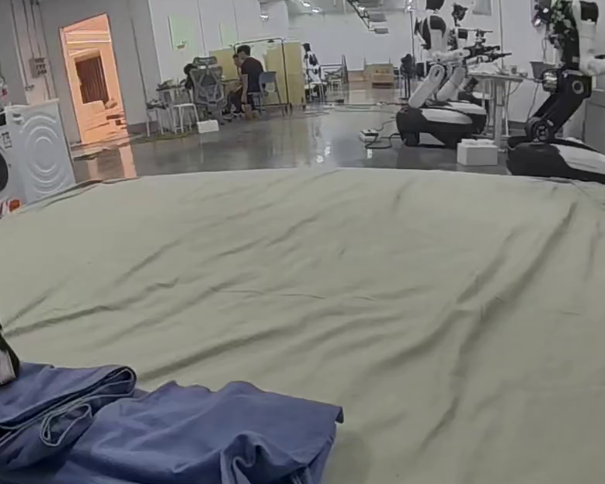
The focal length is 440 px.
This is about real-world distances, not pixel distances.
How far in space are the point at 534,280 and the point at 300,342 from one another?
35.1 centimetres

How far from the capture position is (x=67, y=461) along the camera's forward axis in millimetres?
267

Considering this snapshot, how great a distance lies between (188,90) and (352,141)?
3.460 m

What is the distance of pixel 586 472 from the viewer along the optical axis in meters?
0.271

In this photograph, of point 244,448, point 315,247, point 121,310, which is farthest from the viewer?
point 315,247

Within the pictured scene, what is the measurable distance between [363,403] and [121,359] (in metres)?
0.257

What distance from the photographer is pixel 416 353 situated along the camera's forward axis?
42.3 cm

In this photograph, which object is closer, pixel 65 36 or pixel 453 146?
pixel 453 146

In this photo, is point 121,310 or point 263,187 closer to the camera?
point 121,310

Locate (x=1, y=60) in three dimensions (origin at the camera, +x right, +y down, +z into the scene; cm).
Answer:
(-529.3, -368.6, 658.3)

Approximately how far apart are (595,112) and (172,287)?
14.243ft

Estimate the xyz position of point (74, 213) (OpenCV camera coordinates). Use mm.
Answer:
(-594, -95, 1071)

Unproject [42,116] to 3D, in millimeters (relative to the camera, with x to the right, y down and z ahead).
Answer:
(-1815, -994, 2777)

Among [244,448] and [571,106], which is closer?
[244,448]

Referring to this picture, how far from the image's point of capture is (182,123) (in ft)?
22.345

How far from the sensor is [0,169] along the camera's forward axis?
8.585 ft

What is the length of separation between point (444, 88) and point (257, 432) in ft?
14.623

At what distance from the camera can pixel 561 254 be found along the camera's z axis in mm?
654

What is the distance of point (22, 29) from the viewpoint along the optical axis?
656.4cm

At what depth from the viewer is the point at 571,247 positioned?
679 mm

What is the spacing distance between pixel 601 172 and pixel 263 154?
3030mm

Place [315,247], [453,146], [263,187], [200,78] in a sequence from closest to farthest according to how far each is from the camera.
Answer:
[315,247]
[263,187]
[453,146]
[200,78]

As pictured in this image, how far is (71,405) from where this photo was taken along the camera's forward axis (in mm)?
295
